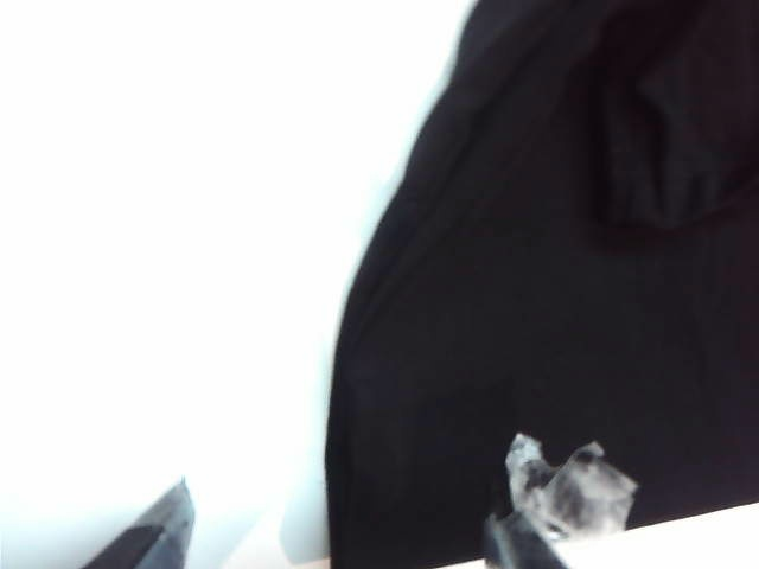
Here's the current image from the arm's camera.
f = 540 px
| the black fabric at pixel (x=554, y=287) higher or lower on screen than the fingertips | Higher. |
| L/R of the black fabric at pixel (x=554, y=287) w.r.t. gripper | Right. |
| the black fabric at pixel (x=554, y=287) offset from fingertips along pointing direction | 0.079 m. |
